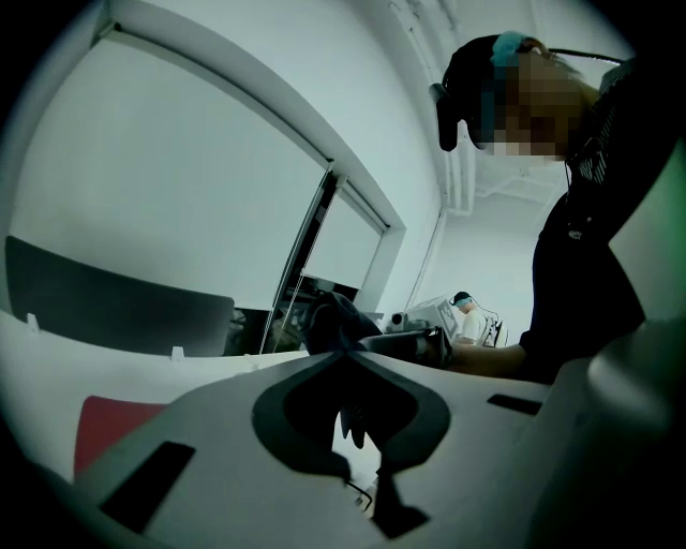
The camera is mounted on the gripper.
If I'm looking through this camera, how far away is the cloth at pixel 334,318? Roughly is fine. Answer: ~7 inches
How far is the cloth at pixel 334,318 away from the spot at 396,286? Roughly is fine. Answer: ~59 inches
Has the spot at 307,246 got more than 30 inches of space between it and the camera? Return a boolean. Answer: true
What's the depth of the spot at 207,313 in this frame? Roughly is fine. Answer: ~16 inches
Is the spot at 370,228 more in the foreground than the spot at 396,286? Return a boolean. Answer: true
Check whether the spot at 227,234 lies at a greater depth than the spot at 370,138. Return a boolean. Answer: false
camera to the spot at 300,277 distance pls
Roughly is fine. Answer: ~37 inches
